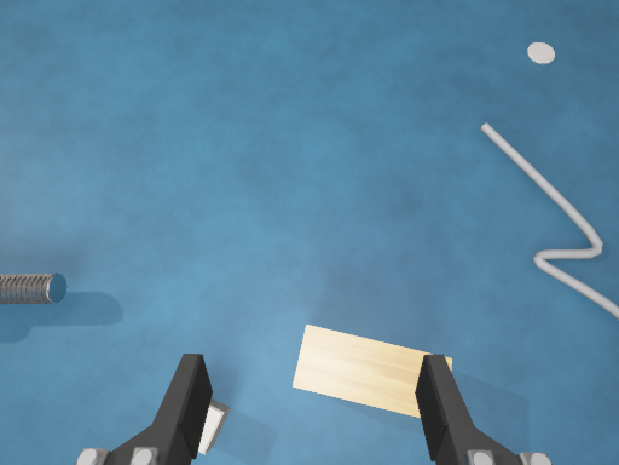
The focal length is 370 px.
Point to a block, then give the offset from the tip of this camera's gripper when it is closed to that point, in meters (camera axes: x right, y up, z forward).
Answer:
(359,369), offset (0.026, -0.025, 0.070)

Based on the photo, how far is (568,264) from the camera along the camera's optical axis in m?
0.273

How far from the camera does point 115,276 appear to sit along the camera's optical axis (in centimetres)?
26.5

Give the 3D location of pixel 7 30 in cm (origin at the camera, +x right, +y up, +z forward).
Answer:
(-27.3, 18.2, 33.8)

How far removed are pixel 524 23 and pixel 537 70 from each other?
0.056 m

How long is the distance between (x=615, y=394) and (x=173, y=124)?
1.227ft

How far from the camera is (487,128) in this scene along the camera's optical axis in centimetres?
30.4

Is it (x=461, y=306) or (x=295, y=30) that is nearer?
(x=461, y=306)

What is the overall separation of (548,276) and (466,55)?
0.675 feet

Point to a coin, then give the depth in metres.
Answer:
(541, 53), 0.337 metres

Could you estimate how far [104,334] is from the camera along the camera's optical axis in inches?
9.92

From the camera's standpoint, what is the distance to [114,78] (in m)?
0.323

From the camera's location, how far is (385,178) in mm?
295

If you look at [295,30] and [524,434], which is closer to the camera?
[524,434]

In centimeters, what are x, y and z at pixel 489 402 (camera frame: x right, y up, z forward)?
(11.6, -11.0, 24.2)

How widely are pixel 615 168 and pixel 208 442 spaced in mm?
359

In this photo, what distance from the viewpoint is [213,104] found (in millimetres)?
315

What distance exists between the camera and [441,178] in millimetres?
295
